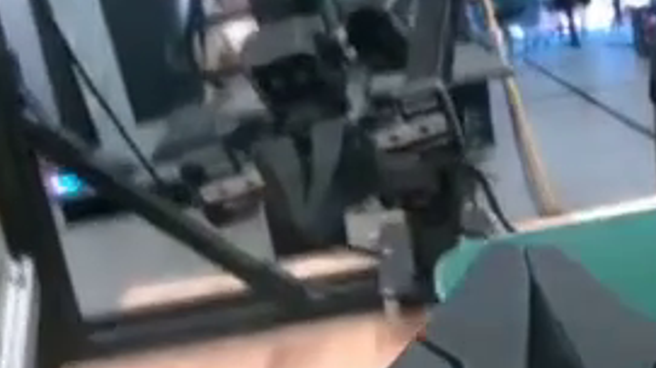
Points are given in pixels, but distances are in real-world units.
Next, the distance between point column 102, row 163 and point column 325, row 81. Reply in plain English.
Taking depth into account, point column 102, row 163 and point column 325, row 81 are 31.7 cm apart.
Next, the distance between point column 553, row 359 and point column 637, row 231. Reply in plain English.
Taking depth into account, point column 553, row 359 and point column 637, row 231 are 47.5 cm apart.
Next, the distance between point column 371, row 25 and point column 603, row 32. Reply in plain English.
Taking depth into account, point column 371, row 25 and point column 603, row 32 are 472.2 cm apart.
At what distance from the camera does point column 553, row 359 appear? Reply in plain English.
Relative to the camera, point column 553, row 359 sits at a depth of 7.7 cm.
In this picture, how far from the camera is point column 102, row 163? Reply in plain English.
The estimated depth of point column 102, row 163 from the camera is 76.0 cm.
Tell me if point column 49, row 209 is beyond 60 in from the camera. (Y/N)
N
